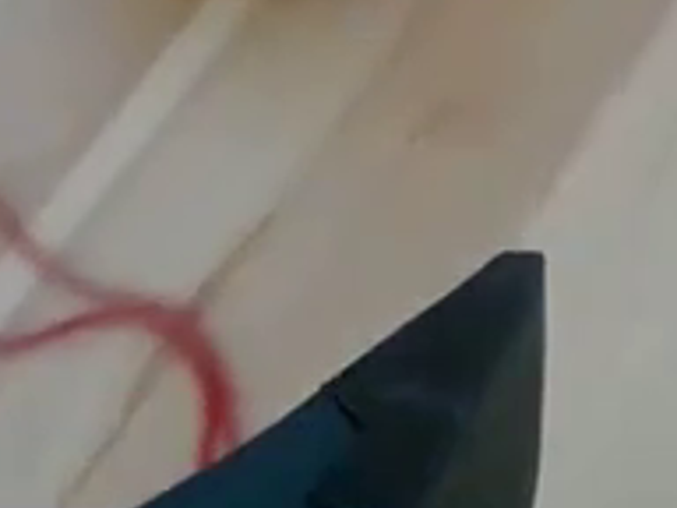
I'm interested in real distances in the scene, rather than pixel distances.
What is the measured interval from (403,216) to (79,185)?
73 millimetres

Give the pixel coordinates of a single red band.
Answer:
(40, 312)

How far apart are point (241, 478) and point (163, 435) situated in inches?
6.89

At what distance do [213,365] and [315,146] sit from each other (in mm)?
49

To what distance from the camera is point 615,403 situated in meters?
0.211

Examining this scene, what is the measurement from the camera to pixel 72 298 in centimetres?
25.4

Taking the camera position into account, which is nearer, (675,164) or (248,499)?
(248,499)

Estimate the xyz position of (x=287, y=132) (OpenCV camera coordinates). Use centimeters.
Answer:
(-1.0, -2.6, 24.9)

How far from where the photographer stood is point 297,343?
23.5 centimetres

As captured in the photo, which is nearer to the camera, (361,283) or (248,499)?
(248,499)

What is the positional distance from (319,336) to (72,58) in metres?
0.090

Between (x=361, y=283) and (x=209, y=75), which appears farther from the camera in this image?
(x=209, y=75)

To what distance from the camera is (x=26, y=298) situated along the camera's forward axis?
25.8 centimetres

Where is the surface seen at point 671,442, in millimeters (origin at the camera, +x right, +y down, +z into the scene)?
(61, 35, 206)

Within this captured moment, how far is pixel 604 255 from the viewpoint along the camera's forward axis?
219mm

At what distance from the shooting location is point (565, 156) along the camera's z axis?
8.94 inches

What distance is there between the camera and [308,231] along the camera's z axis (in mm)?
241

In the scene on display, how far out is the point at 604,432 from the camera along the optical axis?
211 millimetres
